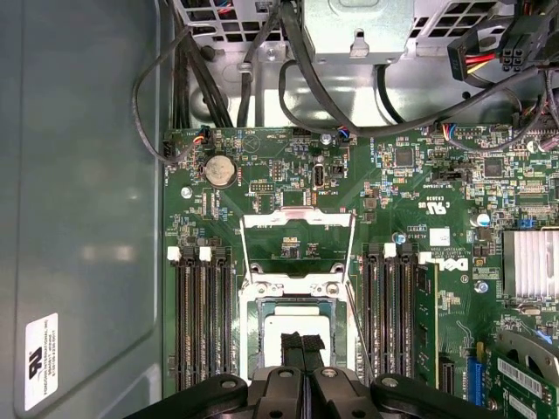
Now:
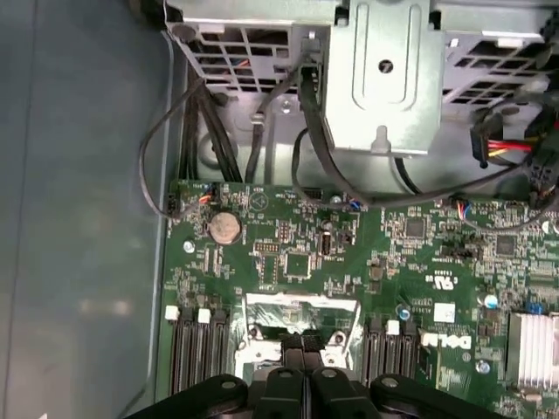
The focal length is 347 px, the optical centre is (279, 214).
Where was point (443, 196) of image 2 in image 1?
[428, 122]
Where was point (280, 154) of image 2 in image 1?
[269, 101]
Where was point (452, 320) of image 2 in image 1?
[447, 244]
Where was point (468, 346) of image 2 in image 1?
[465, 268]
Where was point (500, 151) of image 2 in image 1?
[478, 66]
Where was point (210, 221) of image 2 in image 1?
[206, 164]
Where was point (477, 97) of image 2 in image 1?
[453, 26]
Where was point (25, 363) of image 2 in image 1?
[34, 254]
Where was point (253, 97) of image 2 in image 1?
[239, 48]
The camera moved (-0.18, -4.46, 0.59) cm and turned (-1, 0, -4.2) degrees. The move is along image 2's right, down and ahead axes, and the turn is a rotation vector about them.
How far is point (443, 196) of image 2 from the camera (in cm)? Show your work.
Match in image 1: (428, 122)
Lens distortion: small
Corrected for the turn = (428, 122) rotated by (1, 0, 4.2) degrees = (435, 127)
Parallax in y = 127 - 196 = -69 px
Pixels from centre = 127 - 214 = -87 px
Depth = (focal length * move down - pixels from centre * move ahead) / parallax = (347 * (-4.46) - (-87) * 0.59) / (-69) = (-1547.62 - (-51.33)) / (-69) = -1496.29 / (-69) = 21.7 cm
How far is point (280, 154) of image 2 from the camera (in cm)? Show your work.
Match in image 1: (269, 101)
Lens distortion: small
Corrected for the turn = (269, 101) rotated by (1, 0, 4.2) degrees = (278, 94)
Parallax in y = 94 - 154 = -60 px
Pixels from centre = 94 - 214 = -120 px
Depth = (focal length * move down - pixels from centre * move ahead) / parallax = (347 * (-4.46) - (-120) * 0.59) / (-60) = (-1547.62 - (-70.8)) / (-60) = -1476.82 / (-60) = 24.6 cm
